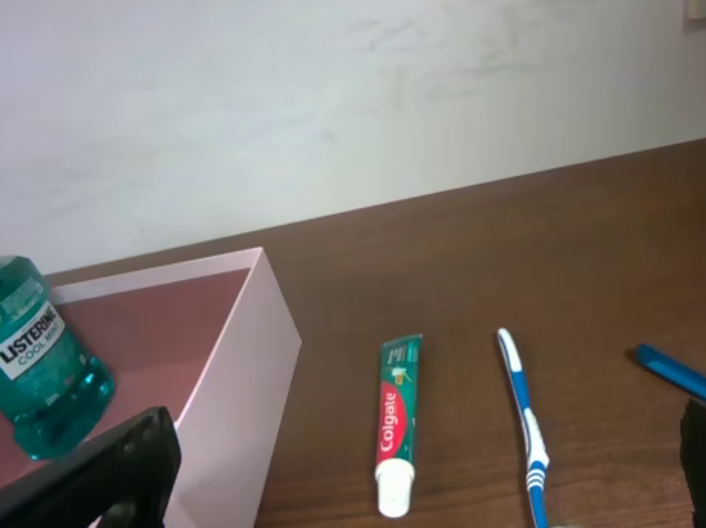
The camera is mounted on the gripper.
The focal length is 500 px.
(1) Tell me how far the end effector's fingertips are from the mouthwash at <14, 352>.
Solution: Around 34.3 centimeters
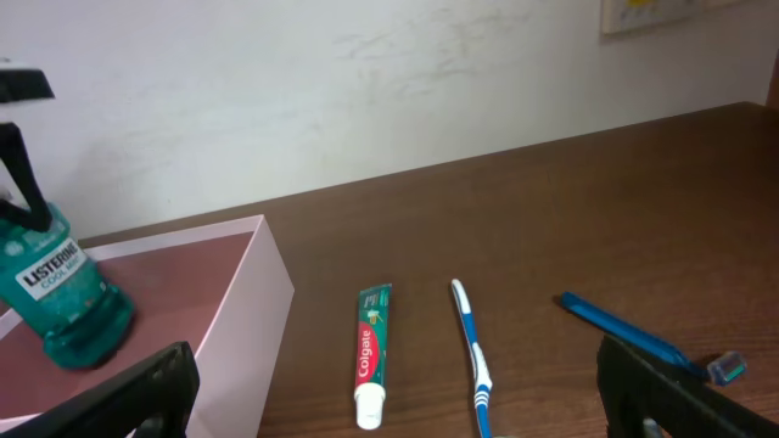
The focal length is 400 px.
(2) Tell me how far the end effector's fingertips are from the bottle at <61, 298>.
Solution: Around 34.3 centimeters
